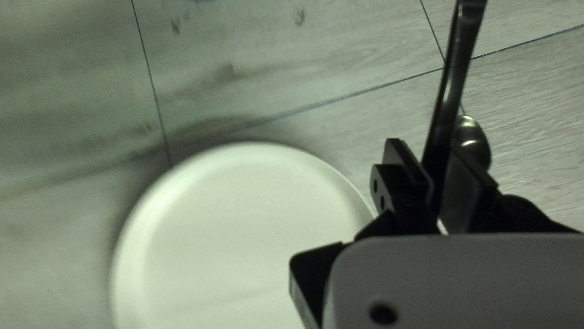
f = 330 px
[request] From the camera's point of view, which is nearer: point x=396, y=197 or point x=283, y=154?
[reply] point x=396, y=197
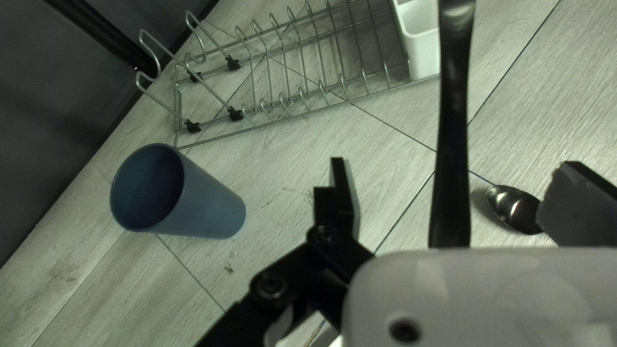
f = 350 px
[request] From the camera's point of view, which is nearer: point x=120, y=215 or point x=475, y=299?
[reply] point x=475, y=299
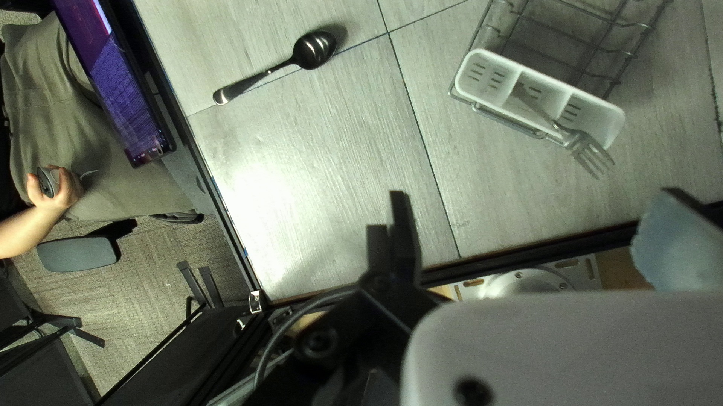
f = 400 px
[request] From the camera's point of view, which is nearer: point x=626, y=375 or point x=541, y=161?
[reply] point x=626, y=375
